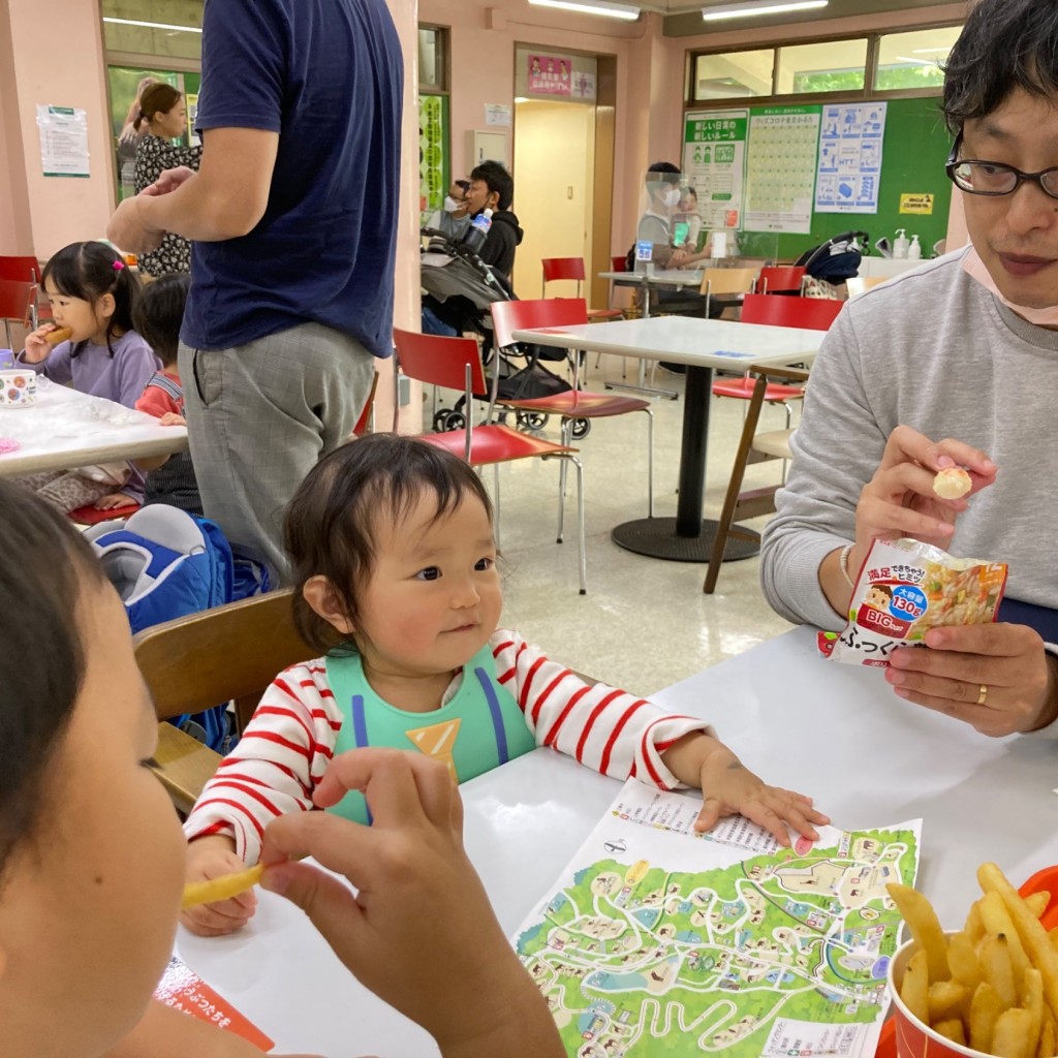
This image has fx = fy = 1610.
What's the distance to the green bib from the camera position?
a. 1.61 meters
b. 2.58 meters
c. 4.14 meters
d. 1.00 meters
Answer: a.
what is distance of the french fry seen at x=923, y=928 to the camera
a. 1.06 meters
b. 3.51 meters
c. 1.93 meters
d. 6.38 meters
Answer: a.
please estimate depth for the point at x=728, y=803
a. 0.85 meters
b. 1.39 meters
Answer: b.
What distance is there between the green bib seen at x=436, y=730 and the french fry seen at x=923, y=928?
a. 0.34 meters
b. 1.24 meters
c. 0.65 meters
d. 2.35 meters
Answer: c.
